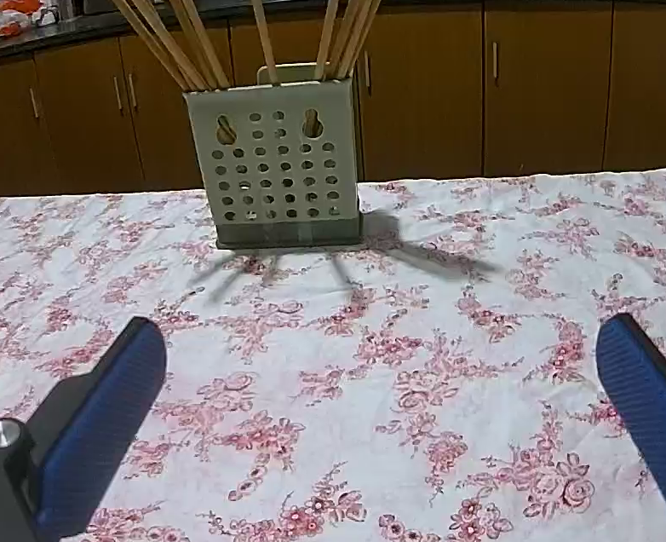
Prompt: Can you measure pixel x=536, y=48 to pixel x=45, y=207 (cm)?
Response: 137.8 centimeters

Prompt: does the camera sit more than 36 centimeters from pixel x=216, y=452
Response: no

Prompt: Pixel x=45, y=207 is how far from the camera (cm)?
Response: 57.6 centimeters

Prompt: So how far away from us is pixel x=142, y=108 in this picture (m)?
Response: 1.593 meters

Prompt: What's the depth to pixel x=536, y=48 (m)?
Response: 1.370 meters

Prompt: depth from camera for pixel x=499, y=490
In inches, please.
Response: 9.3 inches

